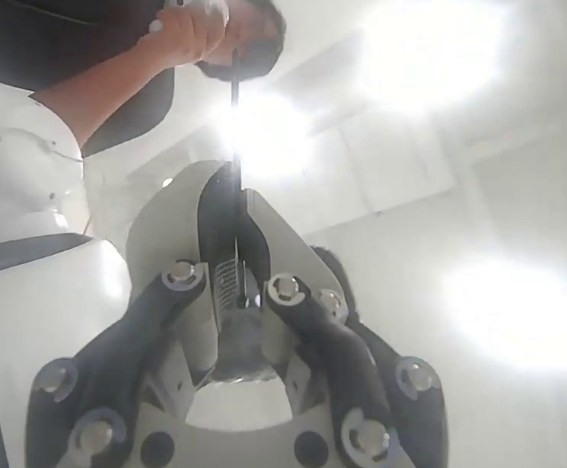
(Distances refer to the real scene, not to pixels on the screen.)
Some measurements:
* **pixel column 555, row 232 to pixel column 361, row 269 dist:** 181 centimetres
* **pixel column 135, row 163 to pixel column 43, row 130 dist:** 443 centimetres
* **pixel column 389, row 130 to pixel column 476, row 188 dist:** 114 centimetres
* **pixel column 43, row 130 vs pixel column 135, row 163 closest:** pixel column 43, row 130
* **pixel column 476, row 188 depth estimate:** 387 centimetres
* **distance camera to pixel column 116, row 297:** 34 centimetres
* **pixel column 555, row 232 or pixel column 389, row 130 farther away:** pixel column 389, row 130
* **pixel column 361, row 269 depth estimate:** 428 centimetres
